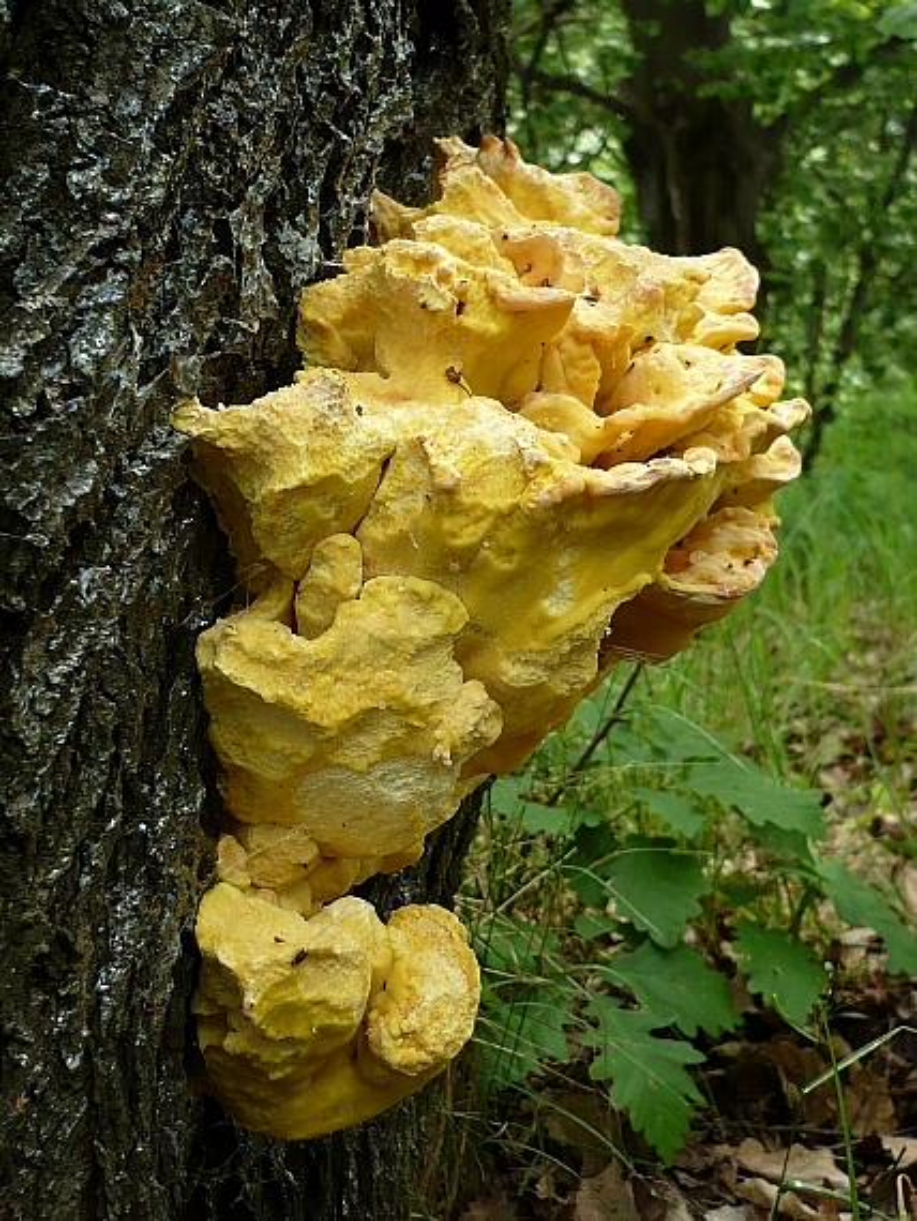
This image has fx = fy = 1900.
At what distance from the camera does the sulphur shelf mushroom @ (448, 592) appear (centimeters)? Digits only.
80

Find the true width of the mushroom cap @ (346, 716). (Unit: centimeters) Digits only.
12

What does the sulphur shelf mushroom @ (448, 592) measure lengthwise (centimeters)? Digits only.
43

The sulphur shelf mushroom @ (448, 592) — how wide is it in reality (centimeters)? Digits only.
22

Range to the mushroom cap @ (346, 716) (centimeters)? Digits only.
79

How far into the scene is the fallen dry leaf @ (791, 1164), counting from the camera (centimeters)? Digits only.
119

